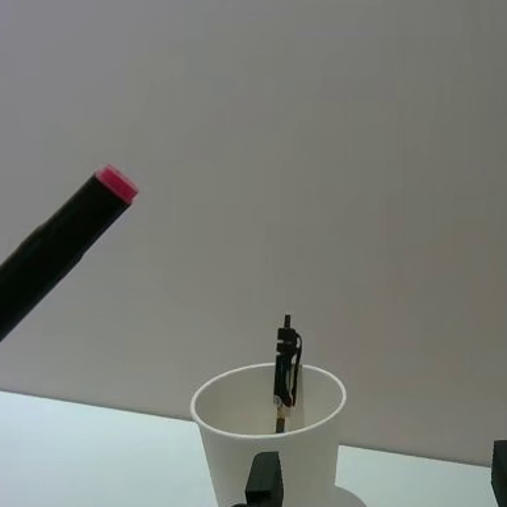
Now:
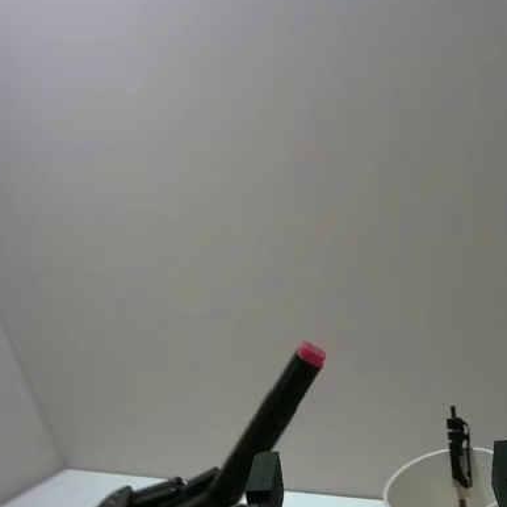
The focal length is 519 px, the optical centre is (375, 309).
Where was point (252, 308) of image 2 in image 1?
[51, 164]
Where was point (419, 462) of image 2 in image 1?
[237, 374]
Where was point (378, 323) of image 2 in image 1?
[215, 214]
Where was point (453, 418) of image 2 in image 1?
[286, 328]
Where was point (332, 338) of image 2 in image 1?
[154, 222]
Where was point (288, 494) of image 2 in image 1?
[63, 402]
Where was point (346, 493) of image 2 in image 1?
[138, 407]
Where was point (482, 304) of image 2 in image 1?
[339, 213]
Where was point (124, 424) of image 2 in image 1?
out of view
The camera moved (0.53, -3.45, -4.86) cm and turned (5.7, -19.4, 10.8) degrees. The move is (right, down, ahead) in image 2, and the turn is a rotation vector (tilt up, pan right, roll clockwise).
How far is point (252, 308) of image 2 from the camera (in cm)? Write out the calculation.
Same point in image 1: (51, 164)
Lens distortion: small
Corrected for the turn = (51, 164) rotated by (-5.7, 19.4, -10.8) degrees = (249, 272)
Shift in y = 272 - 308 = -36 px
Pixels from centre = 272 - 309 = -37 px
Depth = (focal length * move down - pixels from centre * move ahead) / shift = (519 * (-3.45) - (-37) * (-4.86)) / (-36) = (-1790.55 - 179.82) / (-36) = -1970.37 / (-36) = 54.7 cm
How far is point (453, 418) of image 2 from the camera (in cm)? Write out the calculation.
Same point in image 1: (286, 328)
Lens distortion: small
Corrected for the turn = (286, 328) rotated by (-5.7, 19.4, -10.8) degrees = (473, 380)
Shift in y = 380 - 418 = -38 px
Pixels from centre = 380 - 309 = 71 px
Depth = (focal length * move down - pixels from centre * move ahead) / shift = (519 * (-3.45) - 71 * (-4.86)) / (-38) = (-1790.55 - (-345.06)) / (-38) = -1445.49 / (-38) = 38.0 cm
